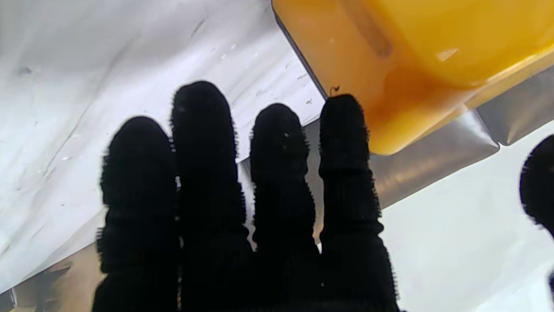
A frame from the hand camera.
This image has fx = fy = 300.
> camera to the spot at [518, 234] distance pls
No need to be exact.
Depth: 46 centimeters.
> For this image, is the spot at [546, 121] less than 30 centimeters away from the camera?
nope
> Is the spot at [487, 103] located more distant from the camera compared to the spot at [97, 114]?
yep
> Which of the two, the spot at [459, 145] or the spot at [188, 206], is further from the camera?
My answer is the spot at [459, 145].
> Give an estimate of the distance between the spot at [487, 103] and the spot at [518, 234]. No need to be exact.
Somewhere around 21 centimeters.
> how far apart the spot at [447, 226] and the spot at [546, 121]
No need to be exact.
Looks like 24 centimeters.
